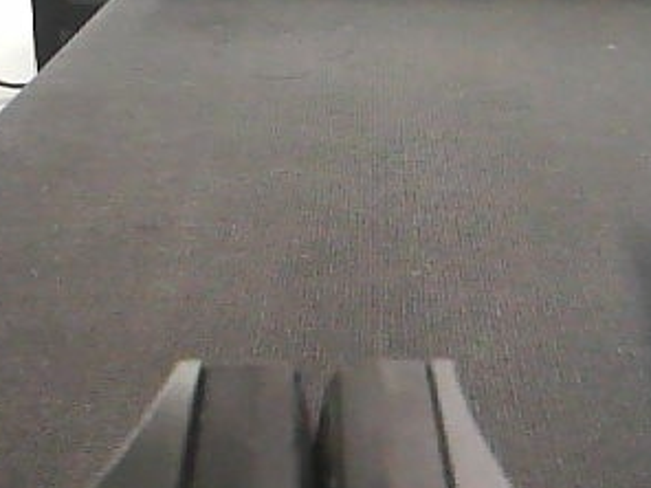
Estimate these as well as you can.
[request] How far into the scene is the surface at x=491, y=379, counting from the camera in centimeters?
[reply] ~41.9 cm
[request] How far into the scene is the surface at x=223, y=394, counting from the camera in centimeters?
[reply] ~10.3 cm
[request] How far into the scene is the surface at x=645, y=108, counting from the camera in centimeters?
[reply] ~69.9 cm
